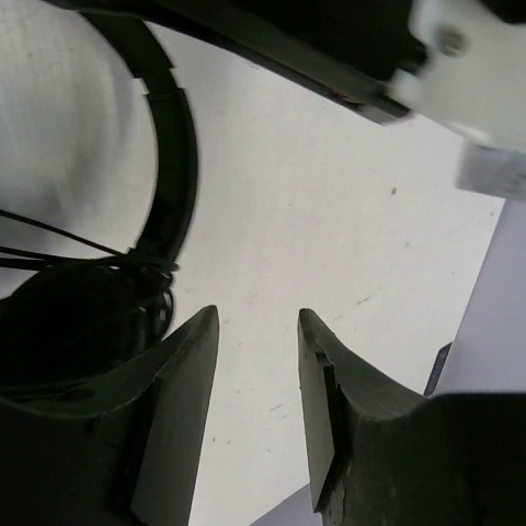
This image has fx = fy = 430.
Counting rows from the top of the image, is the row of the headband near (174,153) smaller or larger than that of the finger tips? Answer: smaller
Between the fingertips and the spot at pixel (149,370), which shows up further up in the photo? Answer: the fingertips
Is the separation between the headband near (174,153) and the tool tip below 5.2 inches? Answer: yes
